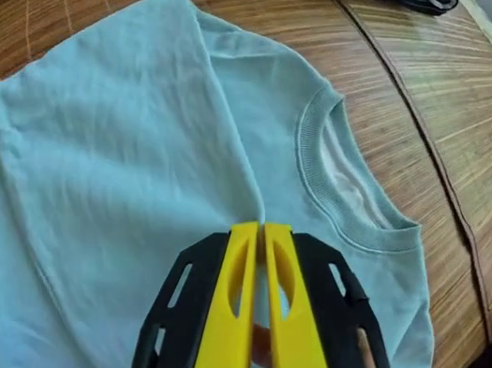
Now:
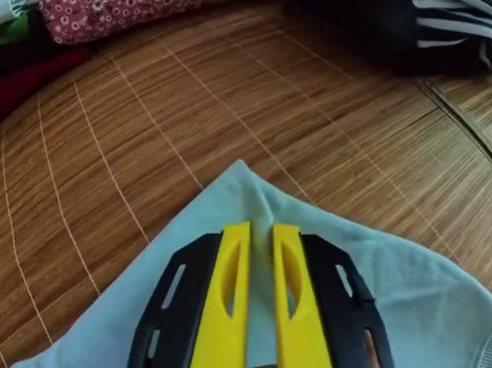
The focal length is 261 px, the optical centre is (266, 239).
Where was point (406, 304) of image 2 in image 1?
[251, 61]
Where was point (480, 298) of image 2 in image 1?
[306, 70]
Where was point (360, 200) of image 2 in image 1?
[243, 20]
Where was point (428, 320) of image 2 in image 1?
[266, 74]
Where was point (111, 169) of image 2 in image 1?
out of view
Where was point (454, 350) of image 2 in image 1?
[284, 99]
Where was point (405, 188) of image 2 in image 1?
[277, 23]
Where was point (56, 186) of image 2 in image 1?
[66, 0]
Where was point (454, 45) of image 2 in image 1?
out of view
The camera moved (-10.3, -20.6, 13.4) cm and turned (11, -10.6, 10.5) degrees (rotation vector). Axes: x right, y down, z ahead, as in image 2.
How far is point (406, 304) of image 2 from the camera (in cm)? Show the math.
In image 1: (251, 61)
Lens distortion: too large to triangulate
Depth: about 17.9 cm
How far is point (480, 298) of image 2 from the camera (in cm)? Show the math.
In image 1: (306, 70)
Lens distortion: too large to triangulate
Depth: about 16.7 cm
